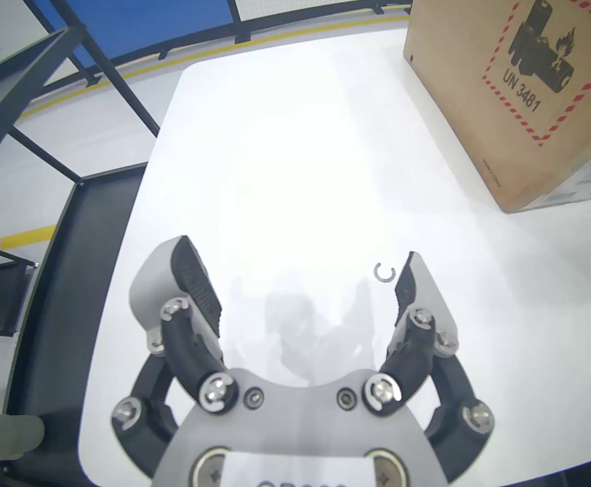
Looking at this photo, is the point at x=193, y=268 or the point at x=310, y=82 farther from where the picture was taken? point at x=310, y=82
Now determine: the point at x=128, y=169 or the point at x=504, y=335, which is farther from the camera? point at x=128, y=169
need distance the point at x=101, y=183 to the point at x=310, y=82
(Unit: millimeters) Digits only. 722
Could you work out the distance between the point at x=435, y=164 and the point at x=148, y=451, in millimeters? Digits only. 298
